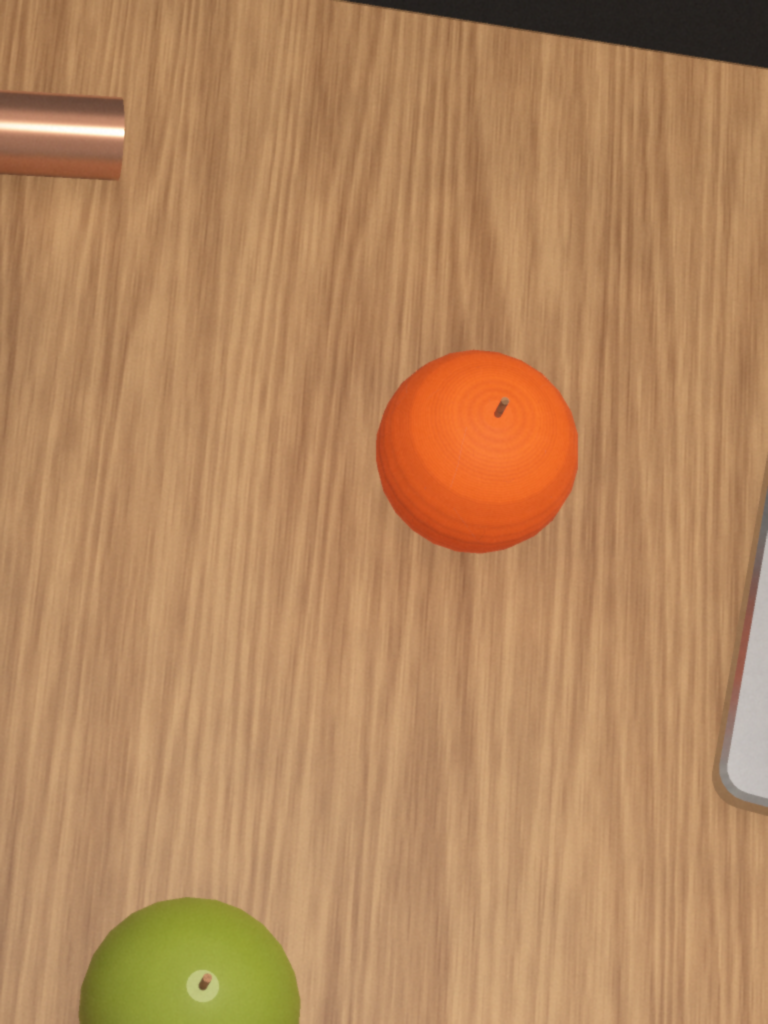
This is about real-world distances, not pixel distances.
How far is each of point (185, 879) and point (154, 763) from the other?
3.7 cm

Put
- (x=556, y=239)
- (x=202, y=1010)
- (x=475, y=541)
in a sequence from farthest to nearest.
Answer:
1. (x=556, y=239)
2. (x=475, y=541)
3. (x=202, y=1010)

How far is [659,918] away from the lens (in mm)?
885

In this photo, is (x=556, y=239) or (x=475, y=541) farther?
(x=556, y=239)

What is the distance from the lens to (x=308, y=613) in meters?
0.90

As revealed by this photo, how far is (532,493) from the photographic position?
877 millimetres

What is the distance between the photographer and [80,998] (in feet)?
2.68

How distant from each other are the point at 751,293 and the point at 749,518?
8.2cm

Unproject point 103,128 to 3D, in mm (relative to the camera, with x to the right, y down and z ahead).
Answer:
(-90, -122, 922)

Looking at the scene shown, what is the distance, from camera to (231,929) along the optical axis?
2.642ft

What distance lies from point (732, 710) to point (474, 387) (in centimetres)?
13.2

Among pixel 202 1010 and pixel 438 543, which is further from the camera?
pixel 438 543

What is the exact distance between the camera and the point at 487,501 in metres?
0.87

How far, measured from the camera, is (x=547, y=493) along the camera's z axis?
88.1 cm

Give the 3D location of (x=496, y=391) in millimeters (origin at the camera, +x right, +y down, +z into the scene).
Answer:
(34, -37, 877)

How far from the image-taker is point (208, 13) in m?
0.97

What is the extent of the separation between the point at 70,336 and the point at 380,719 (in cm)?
15.8

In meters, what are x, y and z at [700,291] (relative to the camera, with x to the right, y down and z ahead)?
(0.106, -0.074, 0.970)

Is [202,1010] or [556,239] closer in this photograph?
[202,1010]

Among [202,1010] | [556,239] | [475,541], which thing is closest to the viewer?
[202,1010]

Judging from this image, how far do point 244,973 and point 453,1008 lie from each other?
91mm

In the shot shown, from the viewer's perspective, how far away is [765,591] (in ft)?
3.02

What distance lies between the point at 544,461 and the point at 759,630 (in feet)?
0.31
